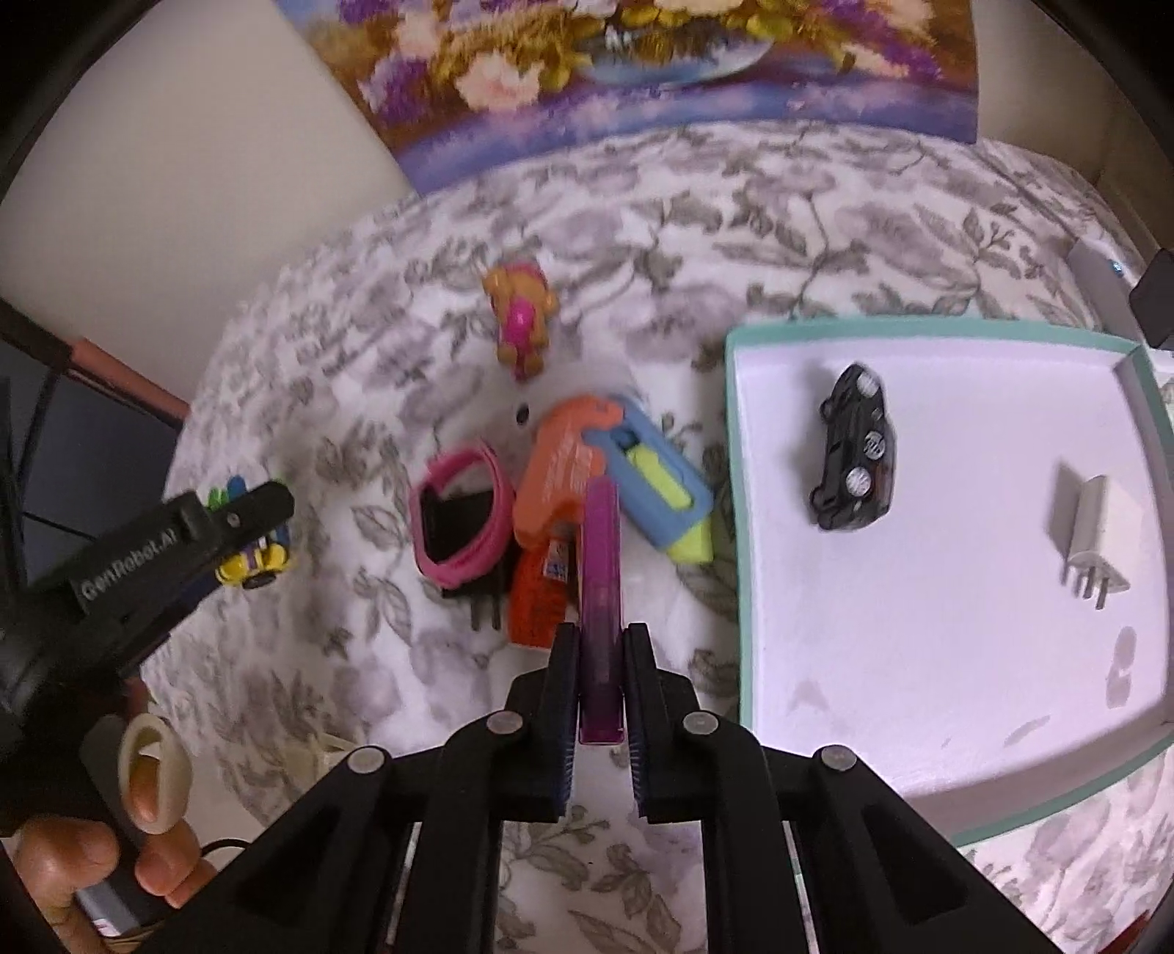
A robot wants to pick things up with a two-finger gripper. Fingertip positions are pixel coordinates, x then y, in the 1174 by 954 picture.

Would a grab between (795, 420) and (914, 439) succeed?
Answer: Yes

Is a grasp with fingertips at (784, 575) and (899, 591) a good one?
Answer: No

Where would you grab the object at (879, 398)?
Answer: [[801, 446], [911, 469]]

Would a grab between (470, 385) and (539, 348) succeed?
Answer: No

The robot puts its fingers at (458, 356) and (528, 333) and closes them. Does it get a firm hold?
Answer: No

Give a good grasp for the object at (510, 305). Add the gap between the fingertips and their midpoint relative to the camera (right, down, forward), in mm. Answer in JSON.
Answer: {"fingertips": [[495, 346], [567, 313]], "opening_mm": 50, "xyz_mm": [-39, -114, 255]}

